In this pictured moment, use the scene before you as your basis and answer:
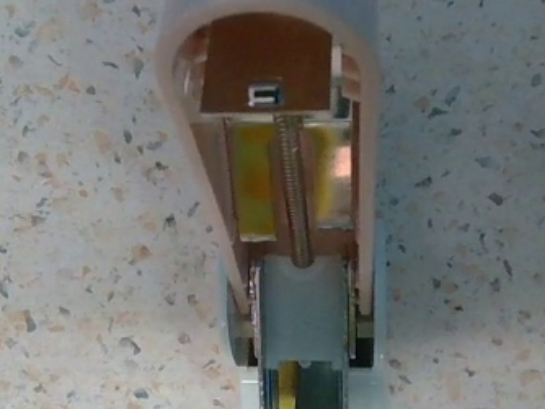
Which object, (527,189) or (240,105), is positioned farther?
(527,189)

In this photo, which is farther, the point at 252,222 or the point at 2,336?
the point at 2,336

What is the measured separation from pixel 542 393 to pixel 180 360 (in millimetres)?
73

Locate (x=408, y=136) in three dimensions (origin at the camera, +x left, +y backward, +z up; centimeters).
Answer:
(-2.6, -12.0, 1.3)

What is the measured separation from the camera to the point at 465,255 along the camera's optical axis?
121 mm

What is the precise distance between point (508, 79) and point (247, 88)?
0.07 metres

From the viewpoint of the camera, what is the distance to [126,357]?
131 mm

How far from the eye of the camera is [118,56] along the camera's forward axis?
0.411 ft

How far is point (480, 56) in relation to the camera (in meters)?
0.12

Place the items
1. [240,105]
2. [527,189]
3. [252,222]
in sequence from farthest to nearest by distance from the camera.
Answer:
[527,189], [252,222], [240,105]

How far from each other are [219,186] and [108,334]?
0.07 meters

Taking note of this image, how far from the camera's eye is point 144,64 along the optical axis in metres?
0.12

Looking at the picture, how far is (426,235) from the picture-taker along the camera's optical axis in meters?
0.12

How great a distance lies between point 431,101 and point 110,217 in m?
0.07

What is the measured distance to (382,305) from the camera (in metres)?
0.10

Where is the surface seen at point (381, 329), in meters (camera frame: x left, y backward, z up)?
(-0.018, -0.105, -0.021)

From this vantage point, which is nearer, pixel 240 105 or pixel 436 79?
pixel 240 105

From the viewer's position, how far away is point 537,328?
120mm

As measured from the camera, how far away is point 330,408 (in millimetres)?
100

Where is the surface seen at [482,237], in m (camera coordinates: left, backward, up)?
(-0.040, -0.120, -0.006)

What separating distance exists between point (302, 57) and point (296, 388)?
0.194ft

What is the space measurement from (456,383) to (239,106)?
85 mm

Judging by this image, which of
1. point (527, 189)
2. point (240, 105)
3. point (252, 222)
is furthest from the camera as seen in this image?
point (527, 189)
